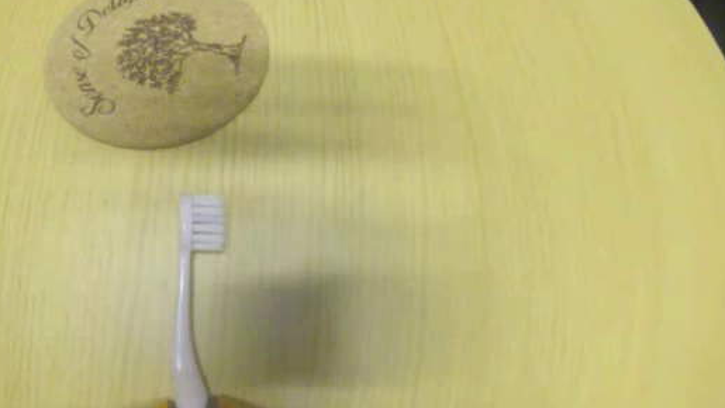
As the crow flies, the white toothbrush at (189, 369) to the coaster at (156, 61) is 5.4 inches.
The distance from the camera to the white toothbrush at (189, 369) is 5.3 inches.
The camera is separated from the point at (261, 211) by 6.2 inches.
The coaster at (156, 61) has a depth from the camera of 6.3 inches.
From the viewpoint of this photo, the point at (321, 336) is 6.0 inches away.
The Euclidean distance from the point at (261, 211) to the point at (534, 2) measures 8.5 inches.
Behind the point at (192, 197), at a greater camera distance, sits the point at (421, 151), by 1.2 inches.
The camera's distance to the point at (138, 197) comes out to 5.7 inches.
